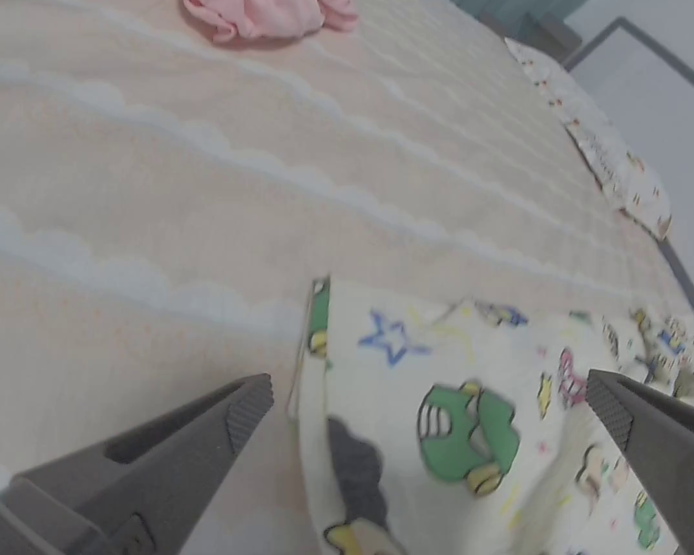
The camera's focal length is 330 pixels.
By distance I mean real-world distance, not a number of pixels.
Question: distance from pixel column 446, row 516 to pixel column 172, row 218?
Answer: About 0.151 m.

Question: What's the straight distance from pixel column 525, row 294 over to pixel column 589, row 289?
Answer: Straight line: 0.133 m.

Question: Say the depth of pixel column 446, row 516.
Answer: Close to 0.105 m.

Question: I wonder if pixel column 525, row 294 is further away from the camera than pixel column 331, row 463.
Answer: Yes

Question: How far into the scene is pixel column 589, row 289, counting from the camera?
Answer: Its depth is about 0.293 m.

